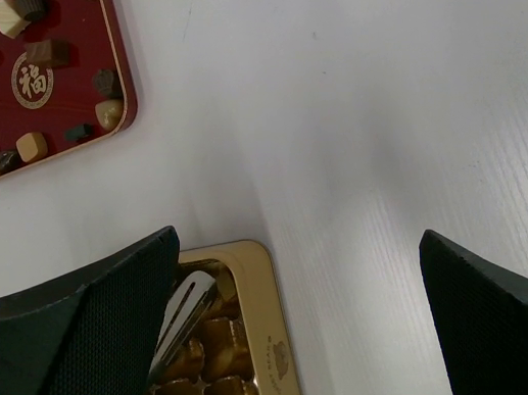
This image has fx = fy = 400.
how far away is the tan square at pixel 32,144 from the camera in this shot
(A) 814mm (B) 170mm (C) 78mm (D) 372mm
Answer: D
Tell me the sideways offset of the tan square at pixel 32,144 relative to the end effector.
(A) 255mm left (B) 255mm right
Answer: A
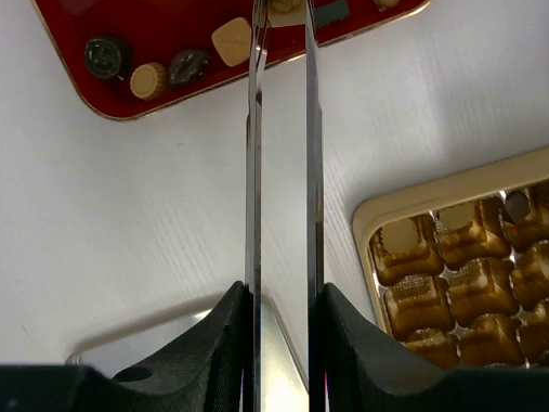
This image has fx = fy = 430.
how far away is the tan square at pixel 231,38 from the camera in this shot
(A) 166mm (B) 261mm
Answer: B
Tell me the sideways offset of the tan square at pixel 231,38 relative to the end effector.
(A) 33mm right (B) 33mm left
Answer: B
